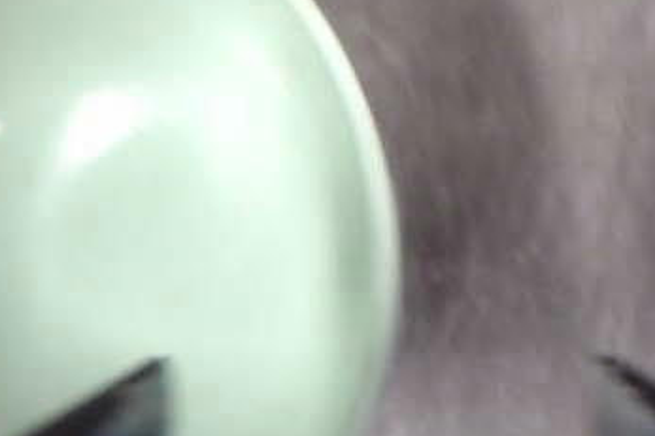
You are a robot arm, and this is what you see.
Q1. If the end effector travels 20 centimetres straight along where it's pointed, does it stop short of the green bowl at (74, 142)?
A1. Nope.

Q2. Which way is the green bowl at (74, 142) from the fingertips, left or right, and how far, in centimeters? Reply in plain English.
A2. 7.2 centimetres to the left, roughly.

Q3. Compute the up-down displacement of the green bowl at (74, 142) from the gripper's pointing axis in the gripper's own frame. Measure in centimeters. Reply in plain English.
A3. Nudge it 1.6 centimetres up.

